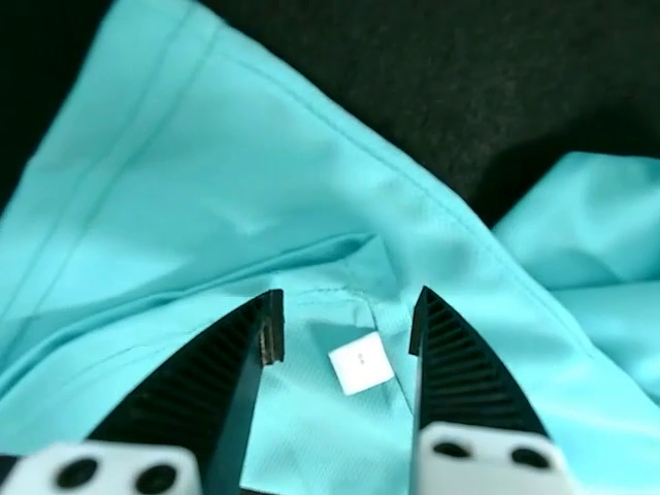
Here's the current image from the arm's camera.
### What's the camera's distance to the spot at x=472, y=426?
8.2 cm

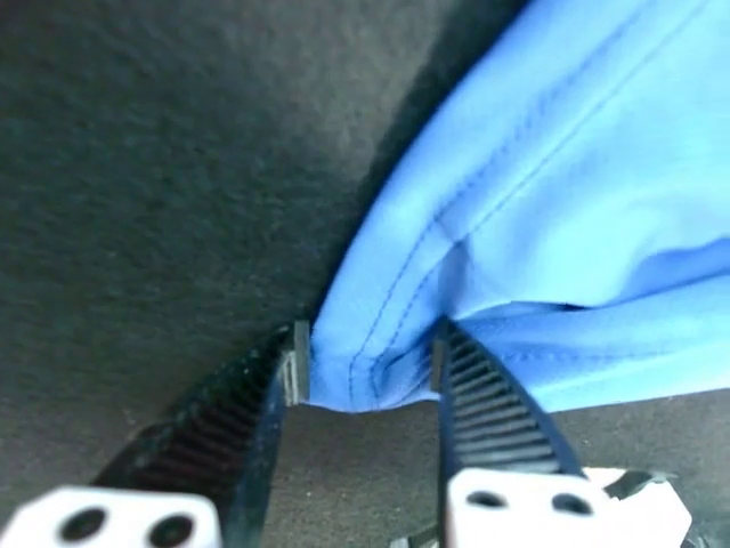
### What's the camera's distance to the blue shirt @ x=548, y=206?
11.4 cm

